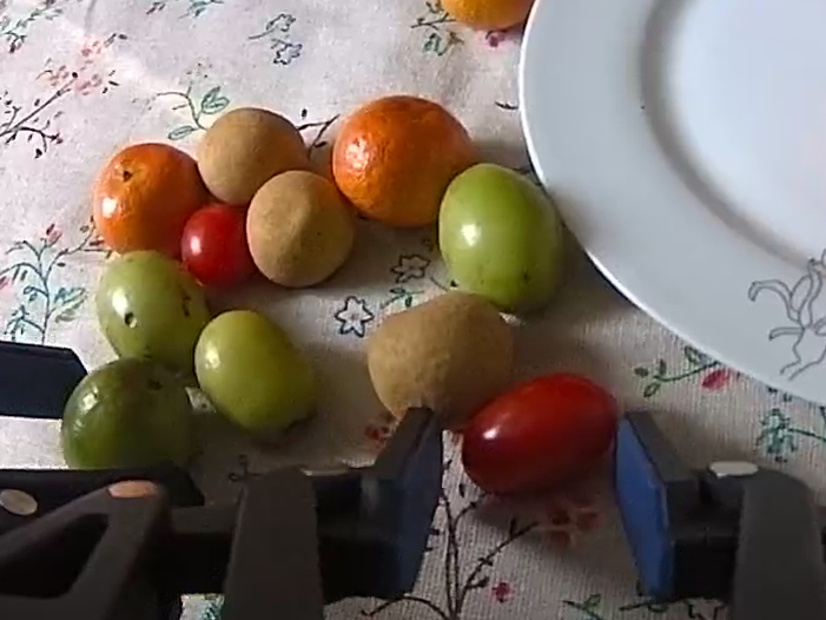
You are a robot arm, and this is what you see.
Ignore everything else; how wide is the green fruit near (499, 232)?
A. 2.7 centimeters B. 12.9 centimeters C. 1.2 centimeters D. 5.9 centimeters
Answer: A. 2.7 centimeters
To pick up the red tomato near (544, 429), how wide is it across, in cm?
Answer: 2.1 centimeters
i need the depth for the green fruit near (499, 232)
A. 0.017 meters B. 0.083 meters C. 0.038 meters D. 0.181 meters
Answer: D. 0.181 meters
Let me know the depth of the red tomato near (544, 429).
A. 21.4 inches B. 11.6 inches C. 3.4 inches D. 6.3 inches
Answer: D. 6.3 inches
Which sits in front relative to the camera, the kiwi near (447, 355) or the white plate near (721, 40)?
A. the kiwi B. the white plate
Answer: A. the kiwi
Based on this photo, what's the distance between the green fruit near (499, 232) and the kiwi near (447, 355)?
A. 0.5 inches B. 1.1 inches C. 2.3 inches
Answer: B. 1.1 inches
